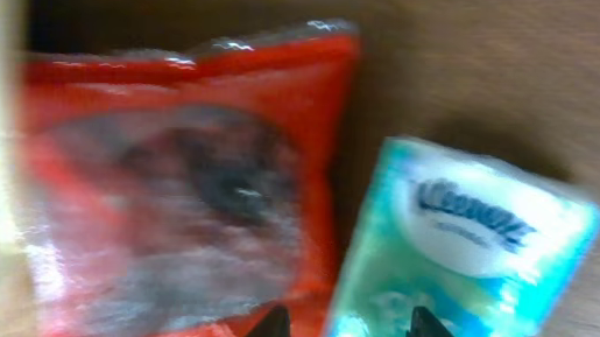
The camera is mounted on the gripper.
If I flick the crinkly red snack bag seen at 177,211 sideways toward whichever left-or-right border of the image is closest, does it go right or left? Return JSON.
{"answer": "left"}
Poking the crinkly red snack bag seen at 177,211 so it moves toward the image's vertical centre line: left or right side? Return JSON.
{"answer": "left"}
